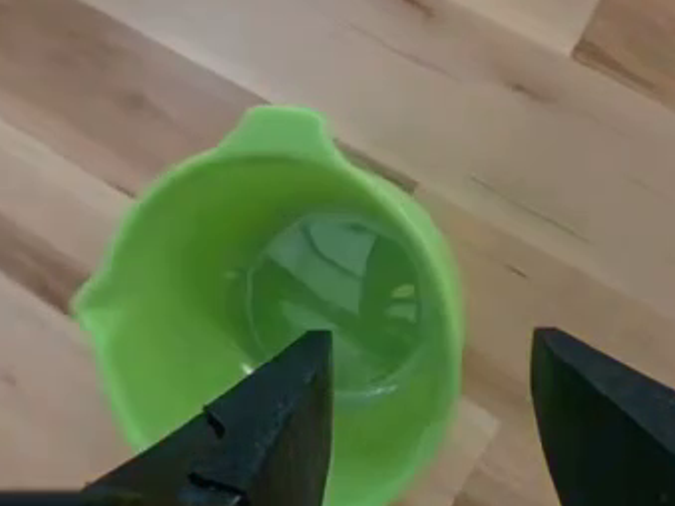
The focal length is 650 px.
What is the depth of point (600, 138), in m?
0.156
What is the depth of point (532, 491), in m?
0.169
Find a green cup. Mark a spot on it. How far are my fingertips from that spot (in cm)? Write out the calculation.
Where the fingertips would meet: at (441, 354), depth ≈ 10.9 cm
Green cup: at (275, 246), depth ≈ 17.4 cm
Forward = object depth - fingertip depth = 17.4 - 10.9 = 6.5 cm
Right of the fingertips ≈ -3.8 cm
Down from the fingertips ≈ -1.8 cm
Total distance = √(forward² + right² + down²) = √(6.5² + (-3.8)² + (-1.8)²) = 7.7 cm
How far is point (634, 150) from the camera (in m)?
0.155
